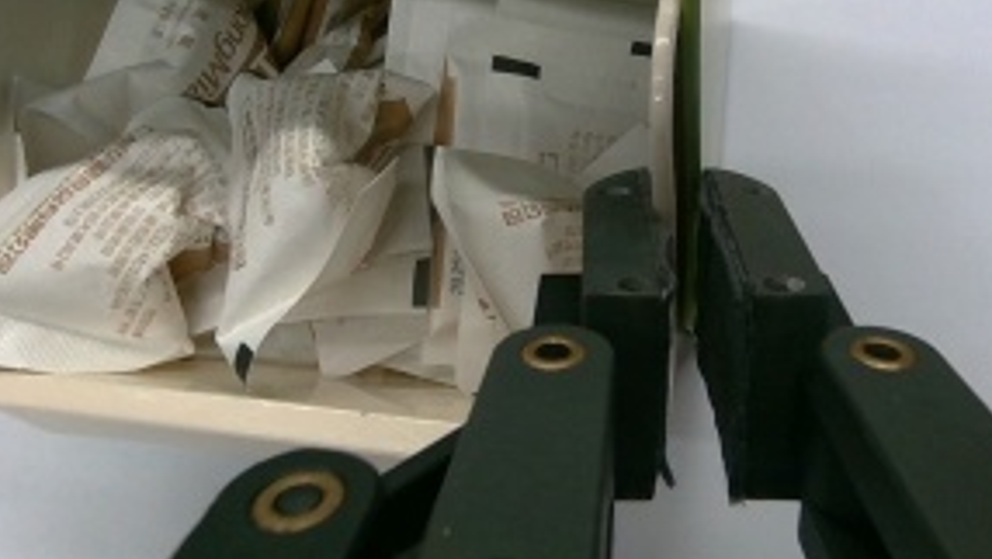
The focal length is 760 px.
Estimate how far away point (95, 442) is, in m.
0.189
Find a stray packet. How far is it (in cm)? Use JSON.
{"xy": [320, 126], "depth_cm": 12.4}
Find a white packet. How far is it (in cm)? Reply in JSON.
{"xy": [43, 293], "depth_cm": 11.2}
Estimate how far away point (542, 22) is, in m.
0.140
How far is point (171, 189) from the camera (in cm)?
12.9
